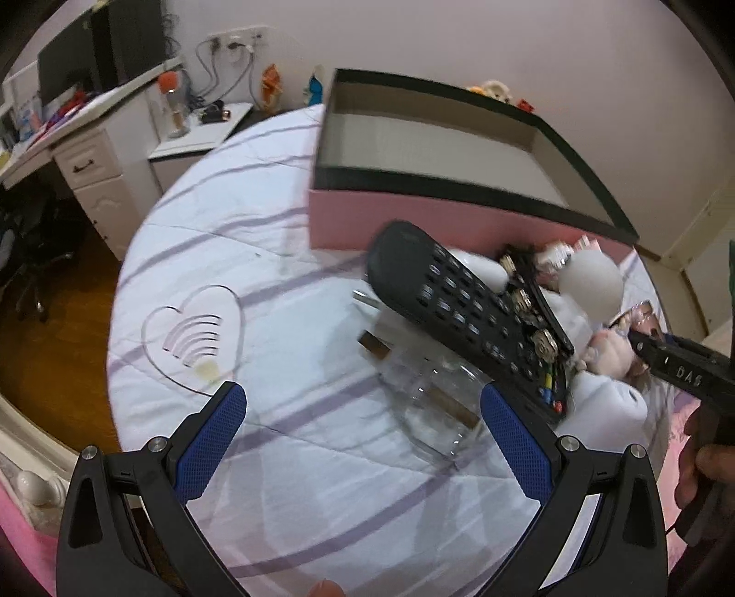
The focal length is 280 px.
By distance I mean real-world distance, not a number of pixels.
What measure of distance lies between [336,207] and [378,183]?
0.027 metres

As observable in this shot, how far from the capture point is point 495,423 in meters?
0.091

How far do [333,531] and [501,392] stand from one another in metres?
0.093

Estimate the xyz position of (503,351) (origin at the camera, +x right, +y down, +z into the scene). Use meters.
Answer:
(0.066, 0.023, 0.117)

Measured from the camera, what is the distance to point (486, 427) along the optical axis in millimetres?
126

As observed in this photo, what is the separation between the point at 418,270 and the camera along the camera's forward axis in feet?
0.360

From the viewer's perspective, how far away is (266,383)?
12.6 cm

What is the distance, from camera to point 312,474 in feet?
0.352

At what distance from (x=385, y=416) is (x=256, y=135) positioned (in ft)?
0.921

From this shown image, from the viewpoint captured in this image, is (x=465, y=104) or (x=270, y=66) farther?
(x=270, y=66)

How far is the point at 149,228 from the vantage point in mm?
167

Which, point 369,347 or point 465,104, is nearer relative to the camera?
point 369,347

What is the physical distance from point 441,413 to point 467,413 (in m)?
0.013

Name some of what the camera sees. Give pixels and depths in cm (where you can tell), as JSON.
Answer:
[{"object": "white desk", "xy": [87, 152]}, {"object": "remote", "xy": [464, 317], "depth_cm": 11.1}, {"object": "dark monitor", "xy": [69, 64]}, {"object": "striped bedspread", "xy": [285, 459], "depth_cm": 10.9}]

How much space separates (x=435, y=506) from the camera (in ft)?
0.340

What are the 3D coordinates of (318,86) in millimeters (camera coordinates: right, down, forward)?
(-145, -734, 750)

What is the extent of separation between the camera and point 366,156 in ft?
0.755

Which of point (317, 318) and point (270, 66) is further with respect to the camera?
point (270, 66)
